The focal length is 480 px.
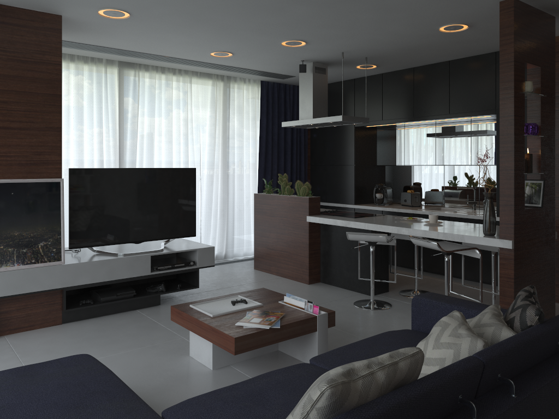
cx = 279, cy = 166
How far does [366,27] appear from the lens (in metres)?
4.32

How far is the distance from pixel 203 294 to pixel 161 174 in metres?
1.30

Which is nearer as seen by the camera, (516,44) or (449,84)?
(516,44)

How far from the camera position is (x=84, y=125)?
559cm

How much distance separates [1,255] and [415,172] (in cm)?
515

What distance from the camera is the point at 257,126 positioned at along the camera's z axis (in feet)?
23.1

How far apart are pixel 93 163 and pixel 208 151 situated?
155cm

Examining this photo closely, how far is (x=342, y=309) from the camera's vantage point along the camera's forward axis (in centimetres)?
441

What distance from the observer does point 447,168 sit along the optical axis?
6.42 m

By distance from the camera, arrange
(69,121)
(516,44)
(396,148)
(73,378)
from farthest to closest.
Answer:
(396,148)
(69,121)
(516,44)
(73,378)

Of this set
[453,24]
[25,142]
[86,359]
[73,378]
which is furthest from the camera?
[453,24]

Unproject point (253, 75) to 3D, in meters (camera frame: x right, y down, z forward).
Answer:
(-0.36, -1.25, 6.61)

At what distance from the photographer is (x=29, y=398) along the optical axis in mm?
2031

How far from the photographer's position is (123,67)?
580 centimetres

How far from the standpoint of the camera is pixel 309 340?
3.17 m

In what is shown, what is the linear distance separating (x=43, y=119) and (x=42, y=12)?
858 mm

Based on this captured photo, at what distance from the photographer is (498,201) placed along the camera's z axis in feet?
17.1

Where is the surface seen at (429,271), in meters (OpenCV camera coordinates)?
(1.84, 1.29, 5.91)

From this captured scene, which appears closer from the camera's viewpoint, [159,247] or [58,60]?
[58,60]

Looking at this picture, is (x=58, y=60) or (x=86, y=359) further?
(x=58, y=60)

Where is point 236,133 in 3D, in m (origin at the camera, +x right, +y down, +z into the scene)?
(-0.61, -0.47, 6.87)

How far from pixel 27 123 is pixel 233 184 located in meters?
3.31

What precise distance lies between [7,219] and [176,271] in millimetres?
1524
